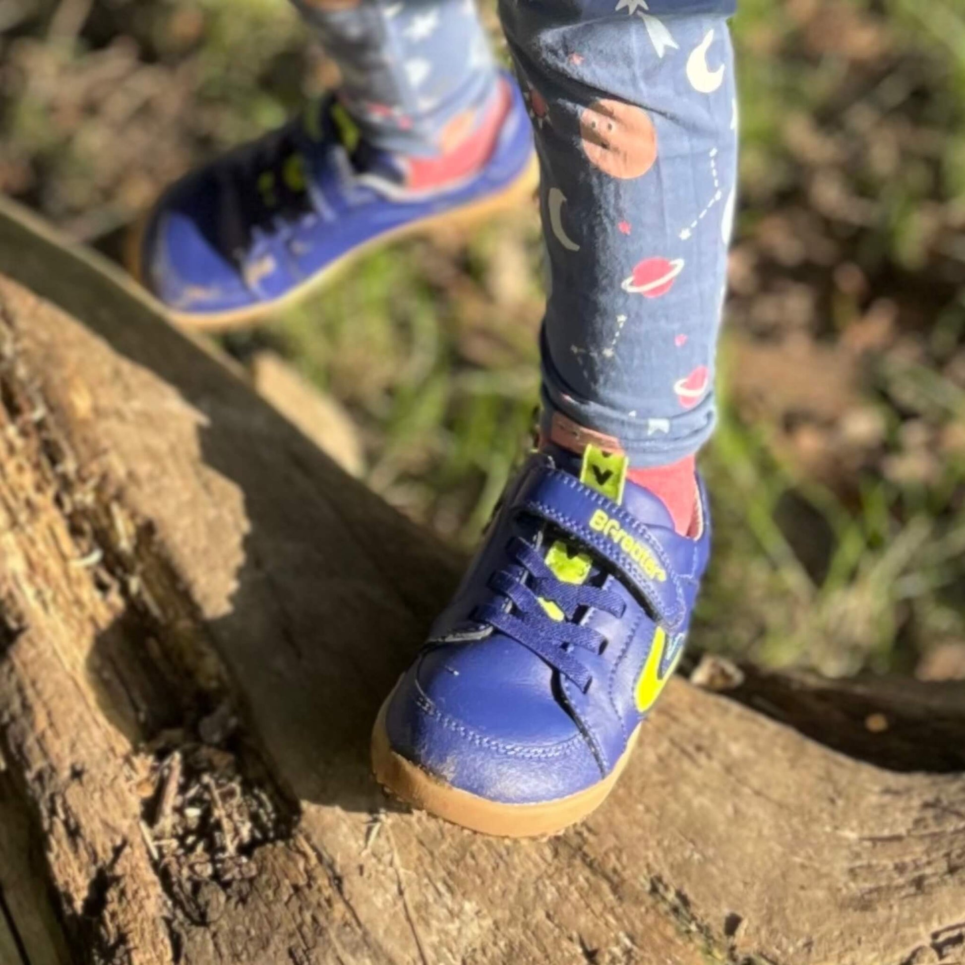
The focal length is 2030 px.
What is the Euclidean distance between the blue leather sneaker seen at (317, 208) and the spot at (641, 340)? It's about 0.246 m.
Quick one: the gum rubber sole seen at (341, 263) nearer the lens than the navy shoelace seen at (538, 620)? nope
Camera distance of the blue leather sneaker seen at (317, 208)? Estimated at 0.806 m.
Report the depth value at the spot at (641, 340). Looks like 0.598 m.
